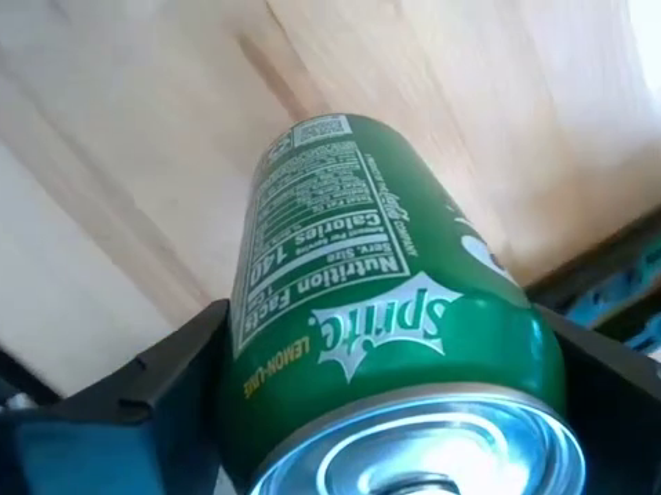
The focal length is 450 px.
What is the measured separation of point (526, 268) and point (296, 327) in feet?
0.682

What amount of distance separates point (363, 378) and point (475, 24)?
0.181 meters

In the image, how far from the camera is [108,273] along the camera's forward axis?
0.210m

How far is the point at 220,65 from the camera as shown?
0.601ft

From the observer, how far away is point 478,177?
21.7 centimetres

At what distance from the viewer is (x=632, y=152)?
8.84 inches

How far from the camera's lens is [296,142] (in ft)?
0.393

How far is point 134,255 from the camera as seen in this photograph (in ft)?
0.685

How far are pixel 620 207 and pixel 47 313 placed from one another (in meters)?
0.297

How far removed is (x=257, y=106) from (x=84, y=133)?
7.0 cm

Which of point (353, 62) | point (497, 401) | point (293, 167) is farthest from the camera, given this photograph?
point (353, 62)

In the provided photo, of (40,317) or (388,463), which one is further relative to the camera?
(40,317)

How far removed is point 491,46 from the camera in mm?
194

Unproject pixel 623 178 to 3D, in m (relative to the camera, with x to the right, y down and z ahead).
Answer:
(0.157, -0.037, 0.230)

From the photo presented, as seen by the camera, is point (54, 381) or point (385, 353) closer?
point (385, 353)

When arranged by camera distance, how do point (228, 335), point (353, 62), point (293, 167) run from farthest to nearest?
point (353, 62) > point (293, 167) > point (228, 335)

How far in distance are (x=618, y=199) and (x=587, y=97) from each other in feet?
0.201

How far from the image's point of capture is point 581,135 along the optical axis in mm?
219

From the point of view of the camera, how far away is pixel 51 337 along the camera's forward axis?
0.219 meters

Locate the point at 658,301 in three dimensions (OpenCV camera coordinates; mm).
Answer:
(190, 31, 246)

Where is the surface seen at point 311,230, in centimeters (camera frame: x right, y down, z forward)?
(-0.4, -0.3, 8.5)

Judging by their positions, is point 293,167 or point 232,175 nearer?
point 293,167

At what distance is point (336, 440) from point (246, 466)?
15 millimetres
